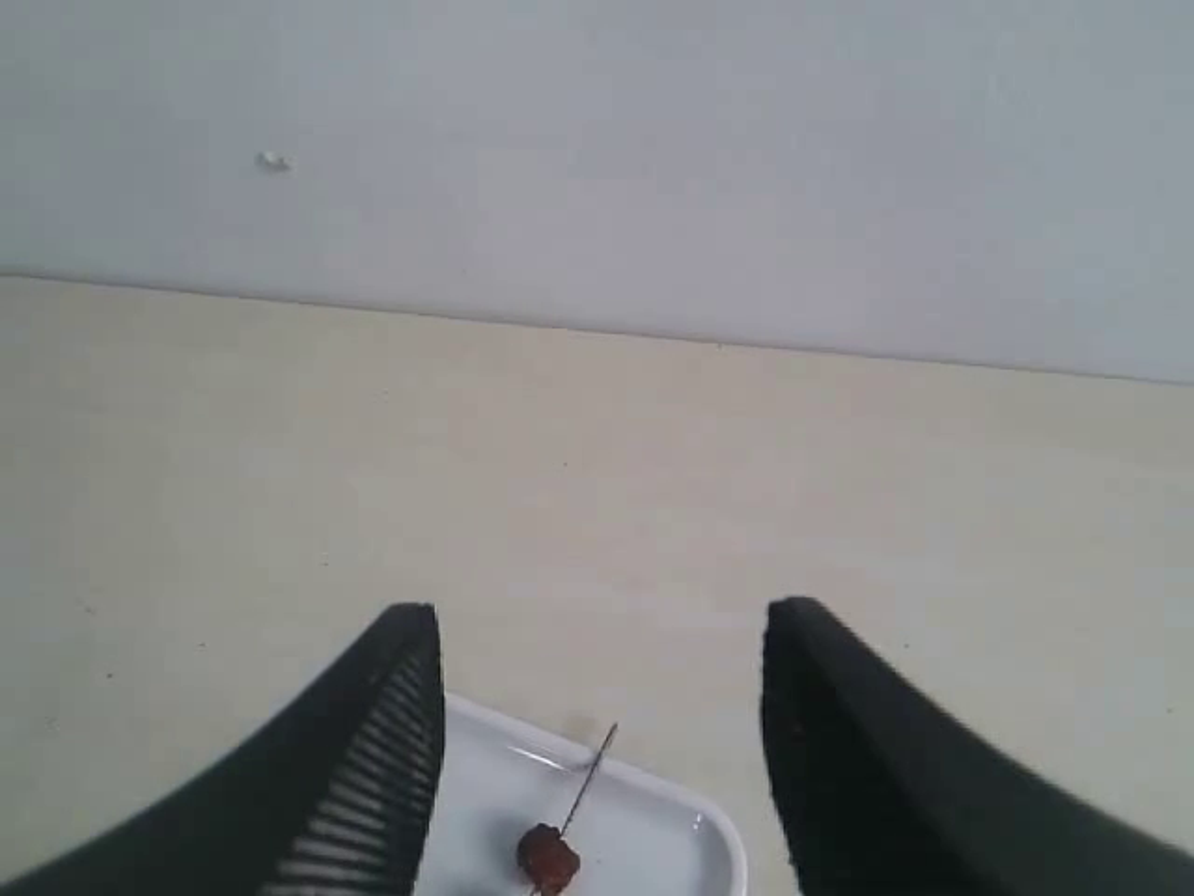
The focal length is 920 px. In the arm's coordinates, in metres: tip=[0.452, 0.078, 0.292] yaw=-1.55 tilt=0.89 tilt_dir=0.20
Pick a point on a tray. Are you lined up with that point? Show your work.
Tray: at (644, 835)
Spot straight below the gripper: (745, 858)
Error right in the image ≈ -0.043 m
Error up in the image ≈ 0.009 m
Image right, in the arm's axes = (cos(yaw), sin(yaw)) = (cos(-1.55), sin(-1.55)) = (0.021, -1.000)
Image up, in the arm's axes = (-sin(yaw), cos(yaw)) = (1.000, 0.021)
Move = error right * image right + error up * image up = -0.043 * (0.021, -1.000) + 0.009 * (1.000, 0.021) = (0.008, 0.043) m
Goal = tip + move = (0.452, 0.078) + (0.008, 0.043) = (0.460, 0.121) m
Distance to move = sqrt(0.008^2 + 0.043^2) = 0.044 m
Lined up (within 0.02 m)? 0.044 >= 0.02, so no
